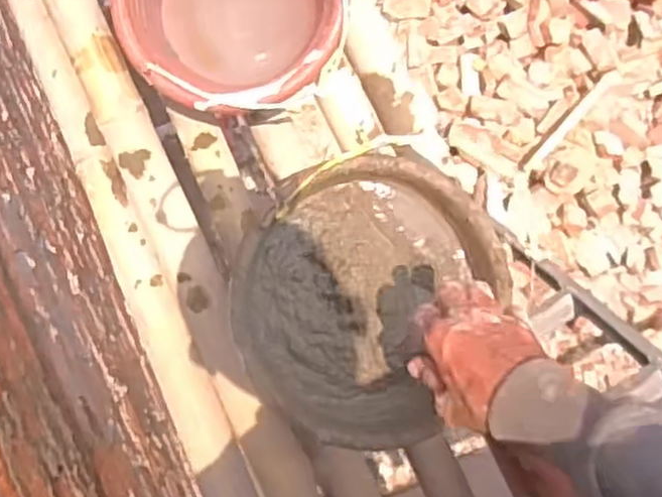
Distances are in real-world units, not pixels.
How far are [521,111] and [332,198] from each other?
1.858 metres

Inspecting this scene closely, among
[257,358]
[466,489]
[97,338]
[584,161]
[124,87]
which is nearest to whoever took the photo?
[257,358]

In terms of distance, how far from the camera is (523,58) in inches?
96.92

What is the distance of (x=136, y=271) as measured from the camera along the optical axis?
0.861 m

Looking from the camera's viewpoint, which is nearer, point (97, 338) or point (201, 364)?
point (201, 364)

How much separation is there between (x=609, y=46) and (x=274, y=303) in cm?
209.2

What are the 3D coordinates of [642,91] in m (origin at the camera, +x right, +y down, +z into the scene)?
(1.001, -0.521, 2.488)

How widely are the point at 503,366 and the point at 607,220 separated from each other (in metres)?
2.155

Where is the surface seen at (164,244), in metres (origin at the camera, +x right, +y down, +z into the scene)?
(-0.192, -0.005, 0.831)

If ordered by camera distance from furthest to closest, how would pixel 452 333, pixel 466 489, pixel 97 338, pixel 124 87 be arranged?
1. pixel 97 338
2. pixel 466 489
3. pixel 124 87
4. pixel 452 333

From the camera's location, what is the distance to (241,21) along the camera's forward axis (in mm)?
820

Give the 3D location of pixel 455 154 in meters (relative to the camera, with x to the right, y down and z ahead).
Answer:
(0.401, -0.314, 2.452)

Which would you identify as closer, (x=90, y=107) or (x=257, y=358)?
(x=257, y=358)

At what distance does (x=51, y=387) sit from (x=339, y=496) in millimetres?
353

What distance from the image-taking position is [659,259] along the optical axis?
258.6cm

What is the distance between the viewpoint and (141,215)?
0.829 m

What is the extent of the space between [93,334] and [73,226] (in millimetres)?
225

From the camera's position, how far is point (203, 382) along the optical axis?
86.7cm

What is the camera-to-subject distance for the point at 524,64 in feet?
8.075

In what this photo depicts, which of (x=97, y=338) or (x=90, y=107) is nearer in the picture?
(x=90, y=107)

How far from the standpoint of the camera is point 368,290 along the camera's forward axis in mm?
732

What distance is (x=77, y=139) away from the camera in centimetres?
84.6

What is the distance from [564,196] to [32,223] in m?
1.882
